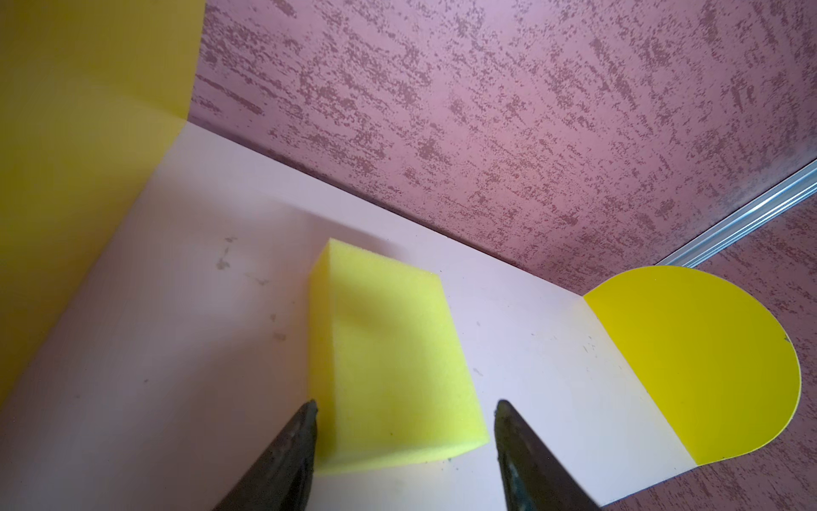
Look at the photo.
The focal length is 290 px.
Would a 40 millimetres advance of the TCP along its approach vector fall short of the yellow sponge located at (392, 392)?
No
